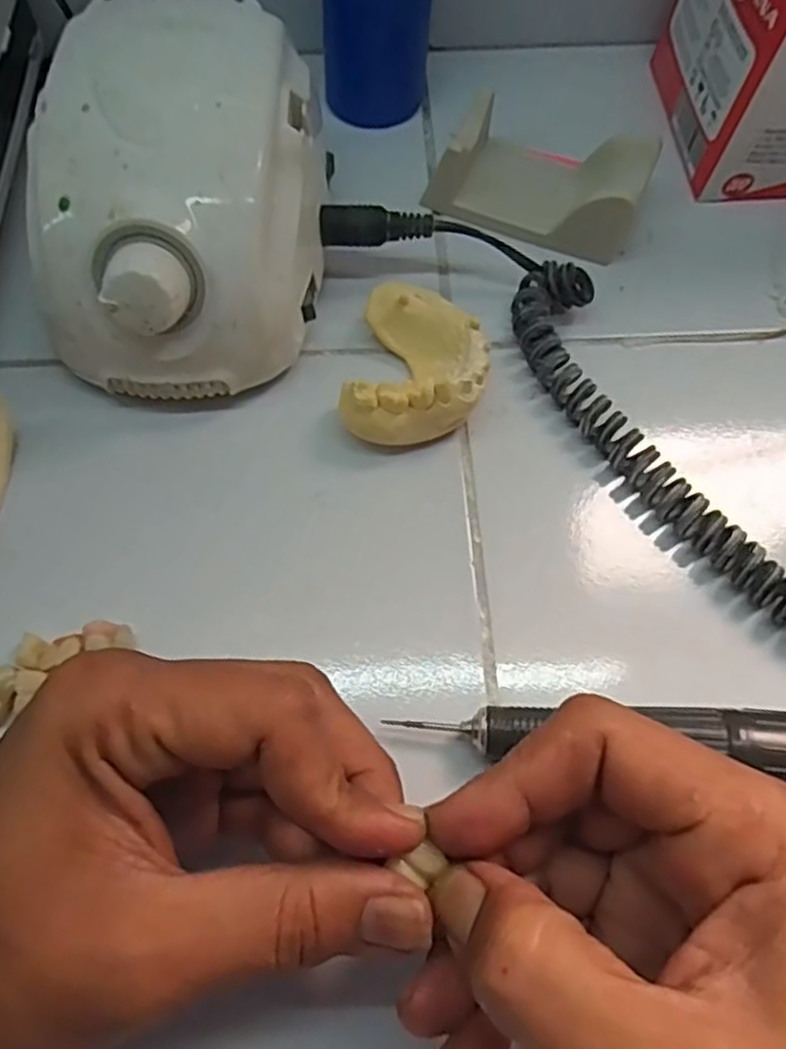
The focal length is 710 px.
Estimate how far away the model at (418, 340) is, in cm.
28.2
